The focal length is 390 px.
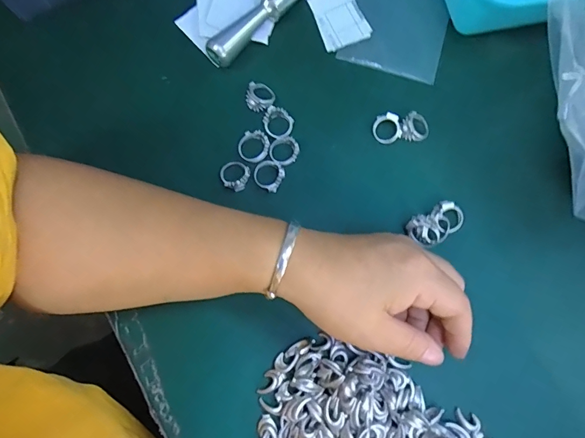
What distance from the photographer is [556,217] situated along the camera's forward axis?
29.5cm

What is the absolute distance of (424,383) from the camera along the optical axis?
26.2 cm

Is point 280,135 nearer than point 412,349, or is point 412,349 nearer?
point 412,349

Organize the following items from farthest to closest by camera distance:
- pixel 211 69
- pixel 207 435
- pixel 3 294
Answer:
pixel 211 69, pixel 207 435, pixel 3 294

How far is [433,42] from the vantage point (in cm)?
31.3

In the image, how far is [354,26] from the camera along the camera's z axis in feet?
1.011

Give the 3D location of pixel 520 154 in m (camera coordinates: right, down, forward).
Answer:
(0.175, -0.050, 0.297)

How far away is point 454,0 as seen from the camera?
31.0 centimetres

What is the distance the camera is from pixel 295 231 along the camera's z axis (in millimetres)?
229

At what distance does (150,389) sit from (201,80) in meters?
0.229

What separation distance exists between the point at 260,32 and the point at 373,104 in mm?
106

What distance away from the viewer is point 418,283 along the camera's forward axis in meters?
0.211

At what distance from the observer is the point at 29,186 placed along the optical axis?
0.714 ft

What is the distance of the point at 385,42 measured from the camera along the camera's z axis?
12.24 inches

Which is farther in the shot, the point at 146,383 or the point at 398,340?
the point at 146,383

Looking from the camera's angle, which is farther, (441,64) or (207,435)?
(441,64)

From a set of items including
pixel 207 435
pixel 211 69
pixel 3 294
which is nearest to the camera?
pixel 3 294

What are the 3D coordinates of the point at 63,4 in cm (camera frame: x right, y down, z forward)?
(-18.6, -17.5, 31.3)

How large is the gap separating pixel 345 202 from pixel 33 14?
0.932ft

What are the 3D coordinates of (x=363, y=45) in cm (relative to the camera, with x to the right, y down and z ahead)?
(5.7, -13.9, 30.9)

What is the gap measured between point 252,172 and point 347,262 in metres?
0.109

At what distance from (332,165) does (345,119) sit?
3.9cm

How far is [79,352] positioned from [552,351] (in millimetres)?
465
